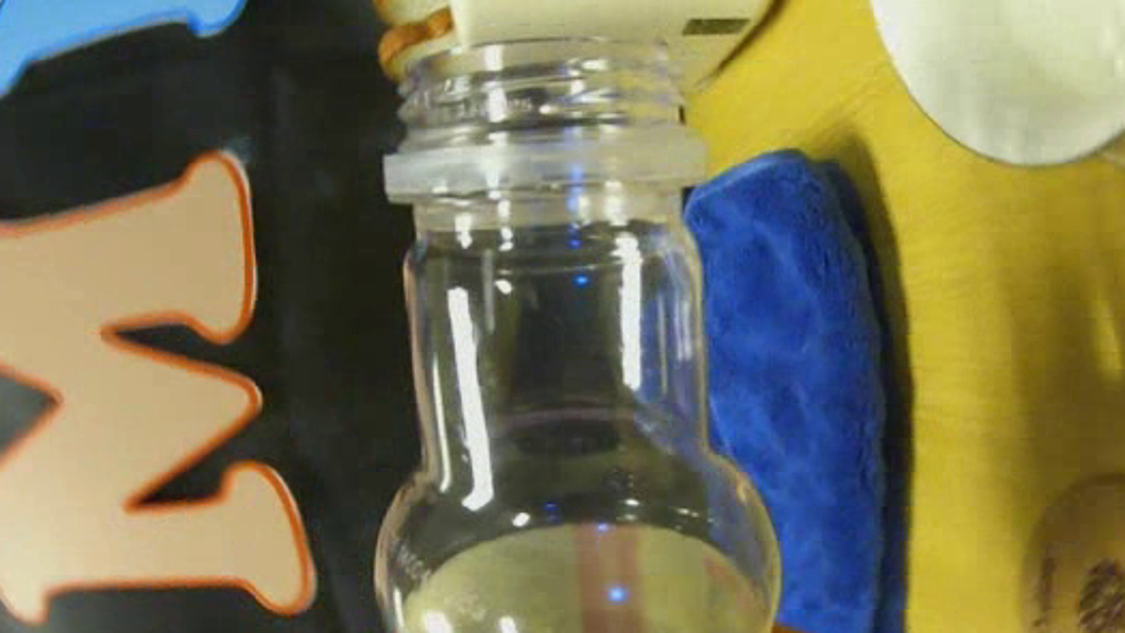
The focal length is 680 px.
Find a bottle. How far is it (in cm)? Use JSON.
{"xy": [574, 535], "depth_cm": 8.6}
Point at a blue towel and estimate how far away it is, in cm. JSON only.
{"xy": [795, 335], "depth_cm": 24.5}
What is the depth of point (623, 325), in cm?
8.6
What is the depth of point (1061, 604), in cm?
14.2
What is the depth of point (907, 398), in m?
0.23
